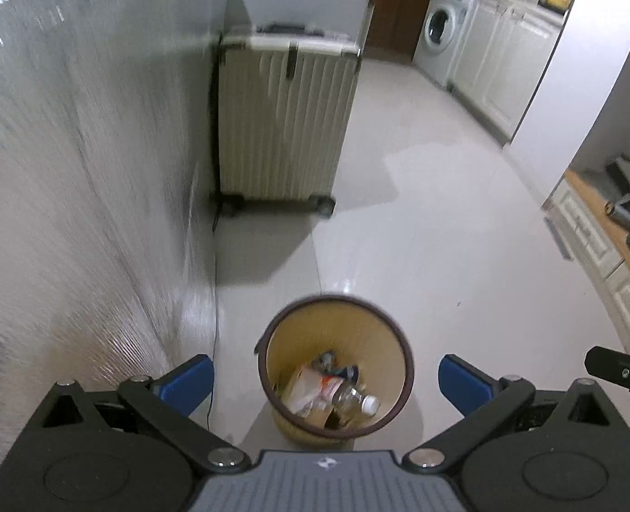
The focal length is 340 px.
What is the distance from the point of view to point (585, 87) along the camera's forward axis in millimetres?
1012

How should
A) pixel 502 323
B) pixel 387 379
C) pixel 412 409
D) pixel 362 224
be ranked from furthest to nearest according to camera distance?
pixel 362 224, pixel 502 323, pixel 412 409, pixel 387 379

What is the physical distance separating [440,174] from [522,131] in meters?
0.646

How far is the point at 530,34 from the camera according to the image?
4.166ft

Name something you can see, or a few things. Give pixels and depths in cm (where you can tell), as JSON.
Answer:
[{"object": "silvery panel", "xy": [76, 201], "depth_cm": 14.0}, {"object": "ribbed suitcase", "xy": [286, 124], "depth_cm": 82.8}, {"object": "clear bottle", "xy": [355, 400]}, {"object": "brown-rimmed bin", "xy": [277, 333], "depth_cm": 54.3}]

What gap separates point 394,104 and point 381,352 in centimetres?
169.0

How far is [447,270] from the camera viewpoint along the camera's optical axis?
1.011 m

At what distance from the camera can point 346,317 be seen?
603 mm

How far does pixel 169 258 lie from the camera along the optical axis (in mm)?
365

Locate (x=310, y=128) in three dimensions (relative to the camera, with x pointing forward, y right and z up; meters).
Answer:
(0.851, -0.013, 0.334)

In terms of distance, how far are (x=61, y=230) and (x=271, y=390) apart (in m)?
0.391

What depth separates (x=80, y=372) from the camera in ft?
0.445

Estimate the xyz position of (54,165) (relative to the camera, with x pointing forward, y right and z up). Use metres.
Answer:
(0.115, -0.116, 0.043)

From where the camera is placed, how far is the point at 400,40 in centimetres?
257.9

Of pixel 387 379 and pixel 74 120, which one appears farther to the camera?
pixel 387 379

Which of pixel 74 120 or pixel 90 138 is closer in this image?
pixel 74 120

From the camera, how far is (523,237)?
1202 mm

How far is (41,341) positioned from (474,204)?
1427 mm
